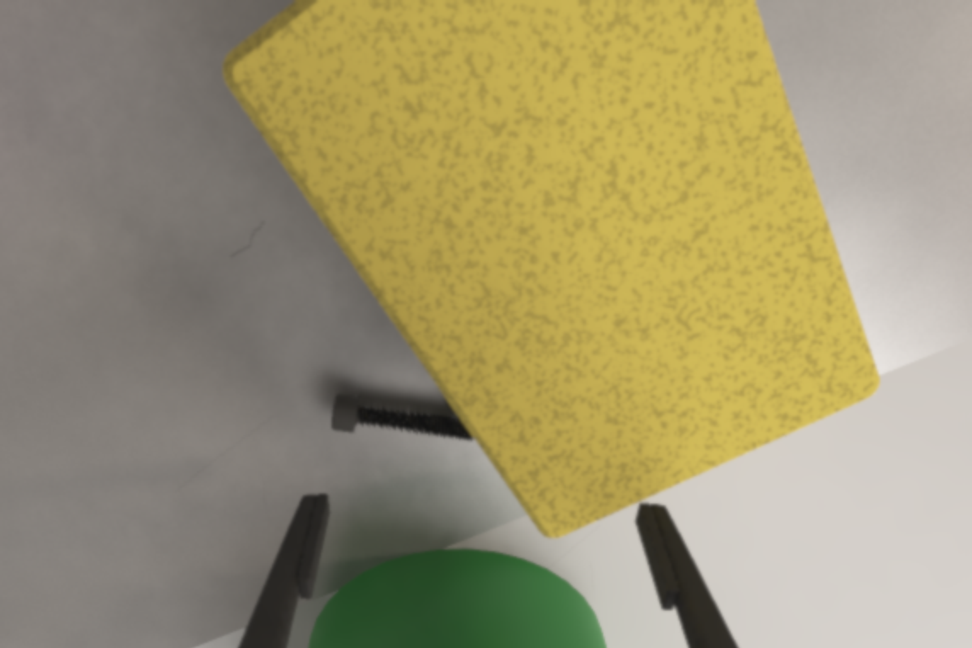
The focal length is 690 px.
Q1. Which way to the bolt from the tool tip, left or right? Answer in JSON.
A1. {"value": "left"}

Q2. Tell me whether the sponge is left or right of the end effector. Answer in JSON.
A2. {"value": "right"}

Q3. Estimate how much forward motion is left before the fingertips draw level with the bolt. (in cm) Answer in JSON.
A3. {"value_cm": 1.6}

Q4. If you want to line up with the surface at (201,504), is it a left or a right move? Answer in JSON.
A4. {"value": "left"}

